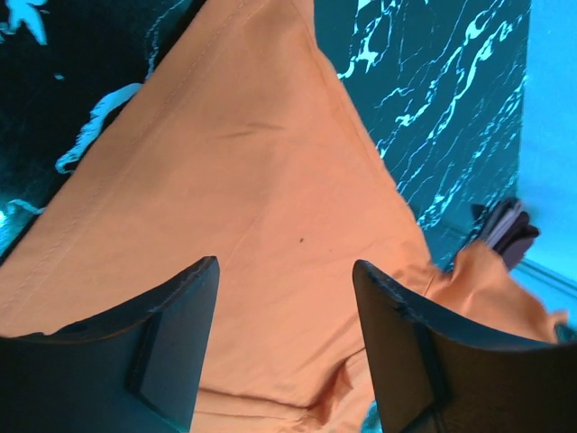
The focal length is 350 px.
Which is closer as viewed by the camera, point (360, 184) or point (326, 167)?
point (326, 167)

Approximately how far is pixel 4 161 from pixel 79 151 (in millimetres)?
25

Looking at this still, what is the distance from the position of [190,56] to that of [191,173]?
5.6 centimetres

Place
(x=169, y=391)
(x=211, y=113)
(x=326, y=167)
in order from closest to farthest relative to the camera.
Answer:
(x=169, y=391) < (x=211, y=113) < (x=326, y=167)

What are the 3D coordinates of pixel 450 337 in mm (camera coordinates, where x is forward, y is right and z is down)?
(68, 31, 23)

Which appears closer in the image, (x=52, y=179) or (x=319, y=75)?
(x=52, y=179)

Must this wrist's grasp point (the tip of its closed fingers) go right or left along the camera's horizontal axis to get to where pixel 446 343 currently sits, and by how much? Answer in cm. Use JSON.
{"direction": "right", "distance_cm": 3.1}

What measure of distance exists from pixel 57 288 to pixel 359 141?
210 millimetres

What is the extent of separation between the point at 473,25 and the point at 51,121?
327 millimetres

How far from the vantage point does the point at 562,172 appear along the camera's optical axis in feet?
1.806

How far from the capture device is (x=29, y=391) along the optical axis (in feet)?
0.153

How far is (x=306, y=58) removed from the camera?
0.197 m

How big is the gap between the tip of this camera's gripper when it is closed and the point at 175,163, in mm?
76

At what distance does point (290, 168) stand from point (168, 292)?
0.469 feet

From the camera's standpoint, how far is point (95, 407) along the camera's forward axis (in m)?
0.060

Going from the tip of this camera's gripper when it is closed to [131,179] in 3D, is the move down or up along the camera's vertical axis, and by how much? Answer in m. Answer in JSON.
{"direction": "up", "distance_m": 0.038}

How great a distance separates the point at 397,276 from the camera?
0.427m

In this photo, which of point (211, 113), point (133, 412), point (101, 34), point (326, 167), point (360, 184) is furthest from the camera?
point (360, 184)

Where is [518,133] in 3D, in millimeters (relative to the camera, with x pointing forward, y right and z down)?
(520, 342, -130)

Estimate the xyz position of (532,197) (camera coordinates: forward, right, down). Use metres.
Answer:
(0.662, 0.462, -0.043)

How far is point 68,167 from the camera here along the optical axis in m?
0.142

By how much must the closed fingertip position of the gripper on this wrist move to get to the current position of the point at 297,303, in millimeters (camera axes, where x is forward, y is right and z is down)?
(157, 8, 54)

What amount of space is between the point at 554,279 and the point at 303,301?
2.871 ft

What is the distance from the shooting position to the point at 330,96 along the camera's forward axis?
0.221 metres

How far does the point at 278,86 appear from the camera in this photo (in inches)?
7.55

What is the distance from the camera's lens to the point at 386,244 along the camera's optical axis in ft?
1.239

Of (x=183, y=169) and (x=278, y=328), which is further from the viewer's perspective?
(x=278, y=328)
